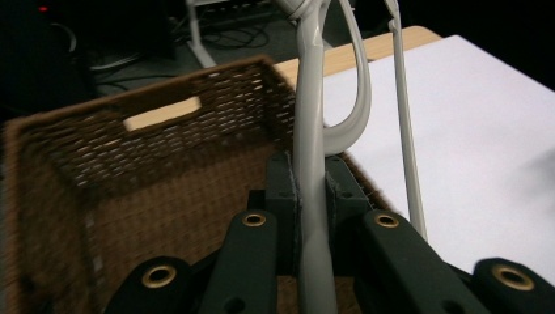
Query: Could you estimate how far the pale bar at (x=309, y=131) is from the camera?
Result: Maybe 3.6 inches.
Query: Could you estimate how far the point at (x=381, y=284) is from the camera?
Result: Maybe 2.4 inches.
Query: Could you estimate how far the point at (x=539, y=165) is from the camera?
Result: Maybe 16.8 inches.
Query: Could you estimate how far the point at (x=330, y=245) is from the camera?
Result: Maybe 3.2 inches.
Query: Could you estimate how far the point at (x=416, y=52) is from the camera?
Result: Maybe 24.0 inches.
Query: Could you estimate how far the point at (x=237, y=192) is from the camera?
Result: Maybe 14.0 inches.
